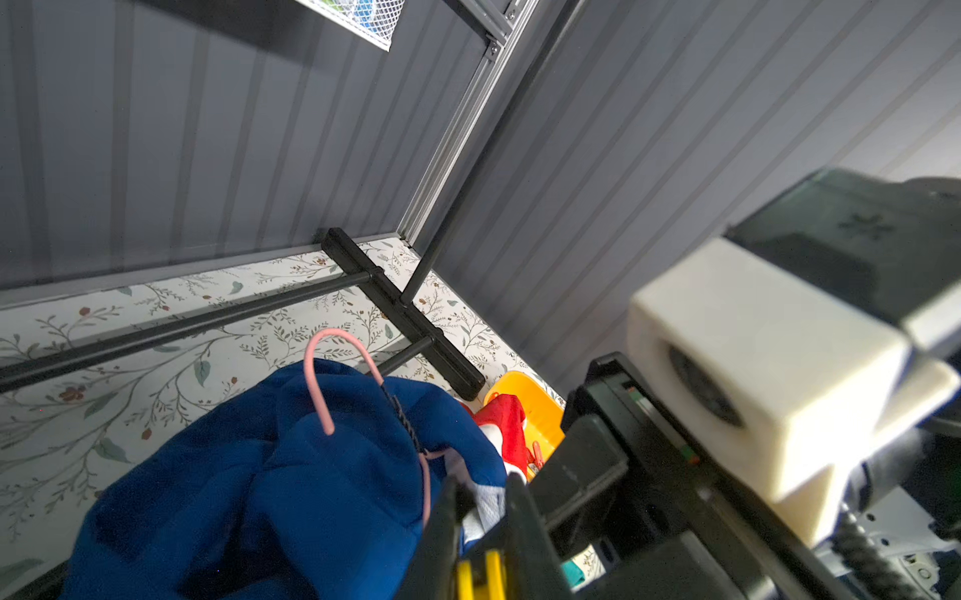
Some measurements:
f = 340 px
Toward the blue cloth at pixel (262, 509), the white basket at pixel (375, 26) must move in the image in this vertical direction: down.
Against the white basket at pixel (375, 26), in depth from the camera, the blue cloth at pixel (262, 509) is closer.
To line up with the gripper, the white basket at pixel (375, 26) should be shifted sideways, as seen in the image, to the right.
